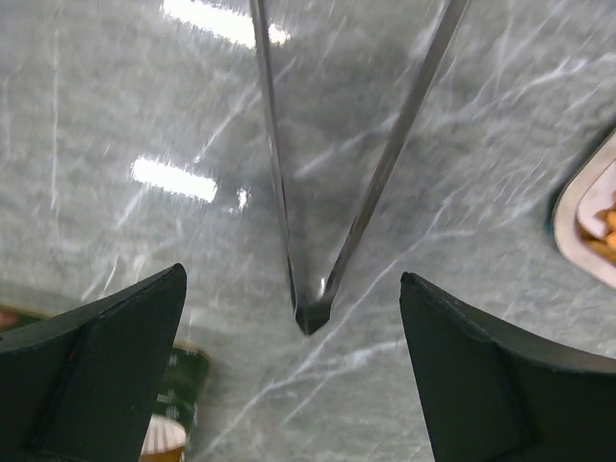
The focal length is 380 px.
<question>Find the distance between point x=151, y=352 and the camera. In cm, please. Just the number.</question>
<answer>11.9</answer>
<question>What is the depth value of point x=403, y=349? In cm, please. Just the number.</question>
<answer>25.0</answer>
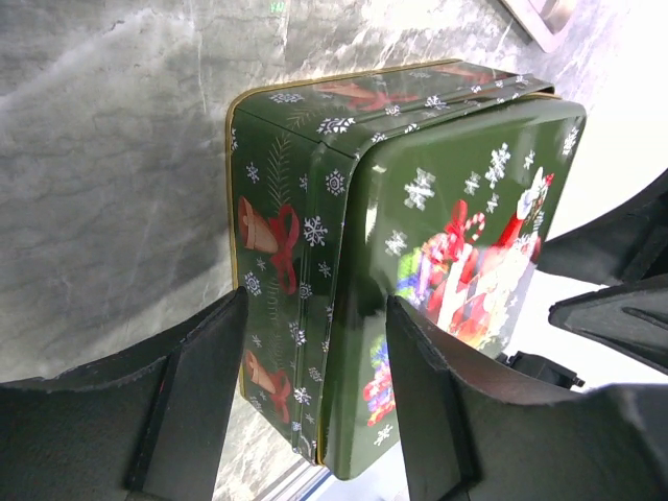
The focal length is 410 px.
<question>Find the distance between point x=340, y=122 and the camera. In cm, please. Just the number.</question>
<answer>12.3</answer>
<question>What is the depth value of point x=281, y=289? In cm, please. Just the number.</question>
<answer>15.0</answer>
